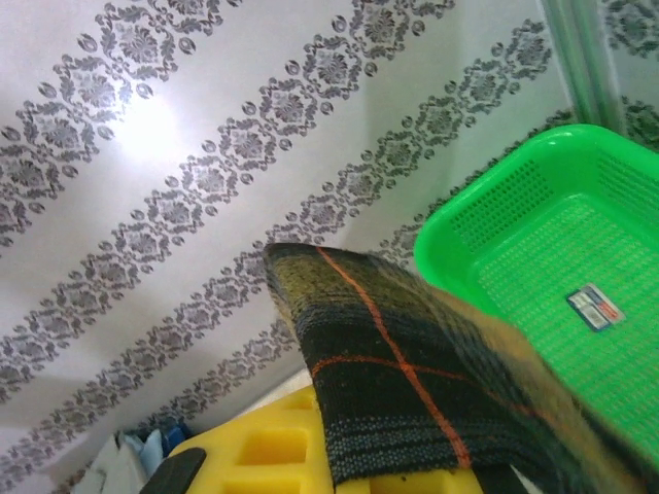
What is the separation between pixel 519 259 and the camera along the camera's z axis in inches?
21.08

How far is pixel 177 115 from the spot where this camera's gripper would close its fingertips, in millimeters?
385

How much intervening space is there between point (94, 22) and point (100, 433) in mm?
655

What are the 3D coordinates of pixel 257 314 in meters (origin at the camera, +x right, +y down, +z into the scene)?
(-0.107, 0.094, 0.603)

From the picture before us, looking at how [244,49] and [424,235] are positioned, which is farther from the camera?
[424,235]

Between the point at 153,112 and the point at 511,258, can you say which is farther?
the point at 511,258

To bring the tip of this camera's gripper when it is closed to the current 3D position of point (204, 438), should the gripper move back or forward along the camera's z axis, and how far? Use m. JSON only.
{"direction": "back", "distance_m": 0.027}

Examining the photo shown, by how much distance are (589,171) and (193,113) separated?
46.6cm

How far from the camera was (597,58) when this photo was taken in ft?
1.439

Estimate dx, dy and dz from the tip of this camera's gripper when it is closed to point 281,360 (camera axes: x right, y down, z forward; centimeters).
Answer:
(-8.2, 14.9, 59.0)

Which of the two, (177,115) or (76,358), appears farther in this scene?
(76,358)

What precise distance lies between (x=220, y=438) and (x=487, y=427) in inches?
1.82

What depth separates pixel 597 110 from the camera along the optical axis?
1.593 ft

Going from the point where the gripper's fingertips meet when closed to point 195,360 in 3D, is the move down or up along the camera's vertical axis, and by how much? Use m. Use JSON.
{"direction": "down", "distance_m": 0.137}

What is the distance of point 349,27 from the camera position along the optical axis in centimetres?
38.8

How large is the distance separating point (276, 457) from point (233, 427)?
0.033 ft

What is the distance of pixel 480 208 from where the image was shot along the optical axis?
1.743ft

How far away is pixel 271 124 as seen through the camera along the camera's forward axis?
0.430 metres

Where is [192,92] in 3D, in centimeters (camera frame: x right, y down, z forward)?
(-13.4, -15.5, 39.2)

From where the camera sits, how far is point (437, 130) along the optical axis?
1.579 ft

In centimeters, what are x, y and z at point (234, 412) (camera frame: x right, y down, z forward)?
(-17.4, 29.3, 73.5)

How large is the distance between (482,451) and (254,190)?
0.440m

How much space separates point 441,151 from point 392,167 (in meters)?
0.064

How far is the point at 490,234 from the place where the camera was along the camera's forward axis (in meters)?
0.555

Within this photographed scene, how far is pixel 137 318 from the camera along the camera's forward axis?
1.819 feet
